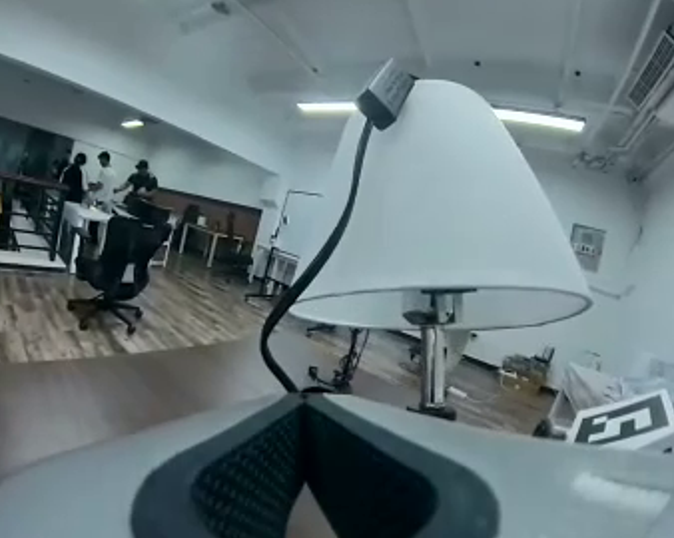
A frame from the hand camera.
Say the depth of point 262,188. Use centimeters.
487.8 cm
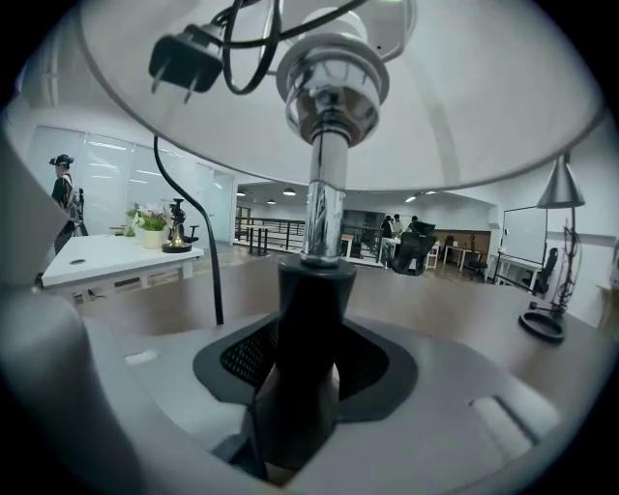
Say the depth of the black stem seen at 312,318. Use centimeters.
7.1 cm
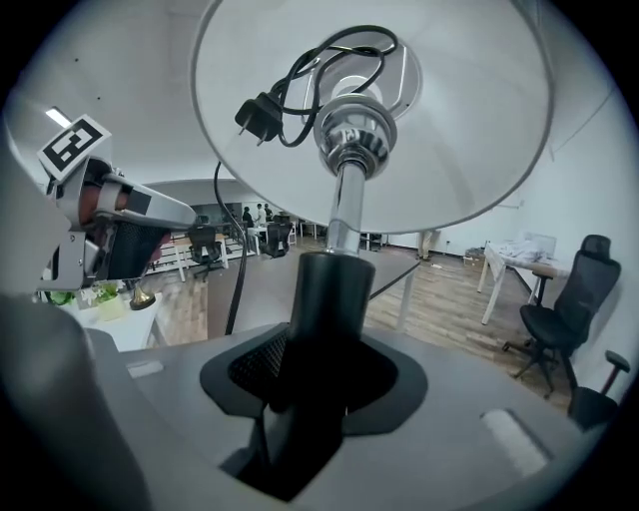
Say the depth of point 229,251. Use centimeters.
380.5 cm
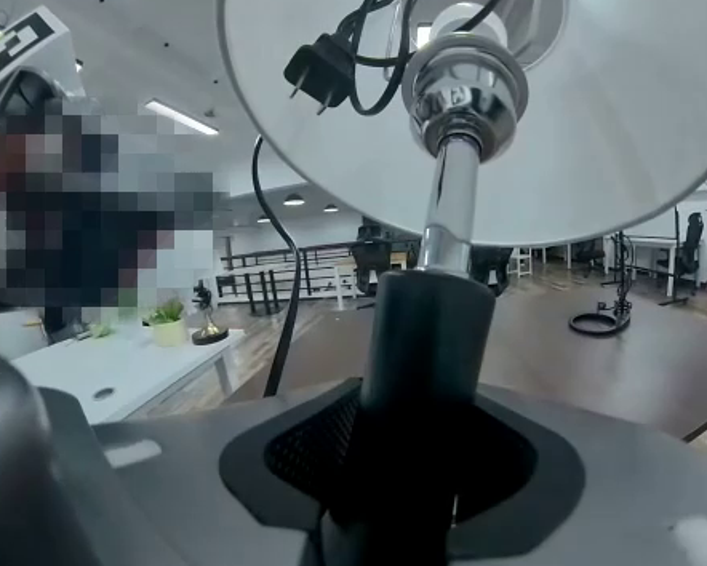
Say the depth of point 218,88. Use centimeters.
285.5 cm
